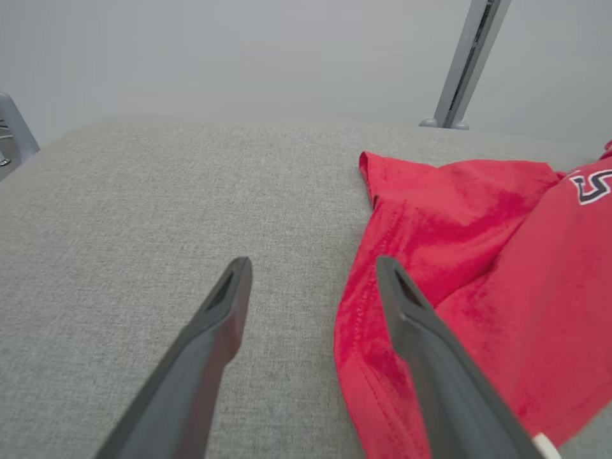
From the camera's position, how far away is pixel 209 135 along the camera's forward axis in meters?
0.33

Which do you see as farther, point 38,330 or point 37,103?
point 37,103

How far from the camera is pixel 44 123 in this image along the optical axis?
0.71m

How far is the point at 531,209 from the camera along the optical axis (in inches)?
8.24

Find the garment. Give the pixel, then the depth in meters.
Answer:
(518, 268), 0.164 meters

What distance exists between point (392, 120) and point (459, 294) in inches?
23.02

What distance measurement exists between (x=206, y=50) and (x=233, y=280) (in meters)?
0.64

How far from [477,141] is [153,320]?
0.35m

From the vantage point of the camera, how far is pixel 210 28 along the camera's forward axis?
0.56m

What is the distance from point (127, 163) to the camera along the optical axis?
11.07 inches

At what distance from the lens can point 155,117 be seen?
14.33 inches

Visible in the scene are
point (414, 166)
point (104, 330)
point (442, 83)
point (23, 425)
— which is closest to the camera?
point (23, 425)

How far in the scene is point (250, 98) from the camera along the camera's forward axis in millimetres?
656

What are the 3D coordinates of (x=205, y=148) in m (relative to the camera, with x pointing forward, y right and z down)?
(0.303, -0.096, -0.078)

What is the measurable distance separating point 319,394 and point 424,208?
11.9cm

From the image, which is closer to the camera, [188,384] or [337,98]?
[188,384]

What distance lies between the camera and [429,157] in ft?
0.99

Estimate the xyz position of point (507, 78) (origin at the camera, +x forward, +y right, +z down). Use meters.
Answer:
(0.598, 0.405, -0.306)
